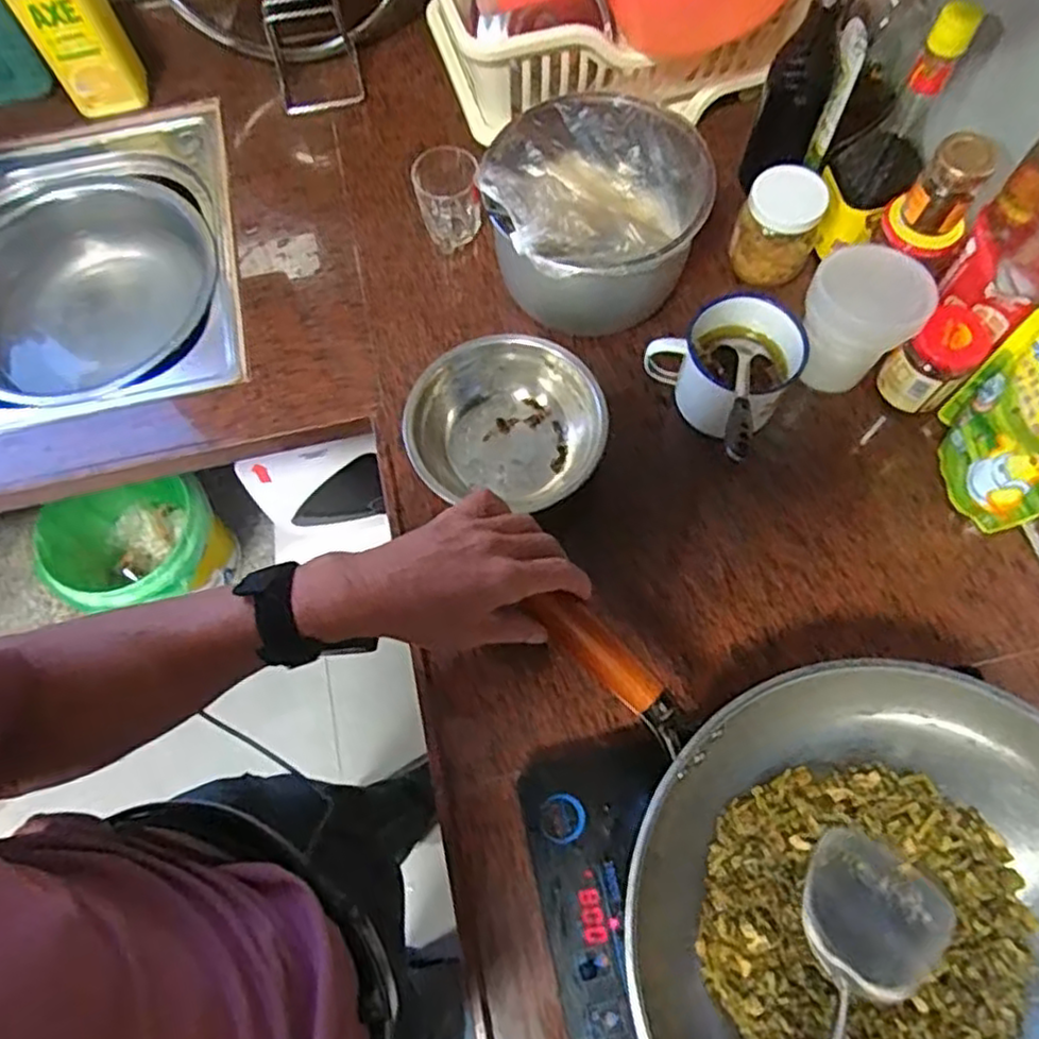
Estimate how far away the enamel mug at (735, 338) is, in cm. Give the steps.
Opposite edges: (677, 411), (795, 316)
True size: about 14.6 cm
Apparent size = sqrt((795 - 677)^2 + (411 - 316)^2) = 151 px
Focal length: about 730 px
Depth = focal length * true size / apparent size = 730 * 14.6 / 151 = 70.6 cm
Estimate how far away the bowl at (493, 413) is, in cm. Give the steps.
Opposite edges: (402, 423), (609, 423)
True size: about 20.2 cm
Apparent size = 609 - 402 = 207 px
Depth = focal length * true size / apparent size = 730 * 20.2 / 207 = 71.2 cm
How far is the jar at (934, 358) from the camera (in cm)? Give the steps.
Opposite edges: (890, 406), (980, 317)
True size: about 12.1 cm
Apparent size = sqrt((980 - 890)^2 + (406 - 317)^2) = 127 px
Depth = focal length * true size / apparent size = 730 * 12.1 / 127 = 69.6 cm
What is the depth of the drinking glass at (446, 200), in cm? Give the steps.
Opposite edges: (441, 145), (452, 254)
True size: about 11.9 cm
Apparent size = sqrt((452 - 441)^2 + (254 - 145)^2) = 110 px
Depth = focal length * true size / apparent size = 730 * 11.9 / 110 = 79.0 cm
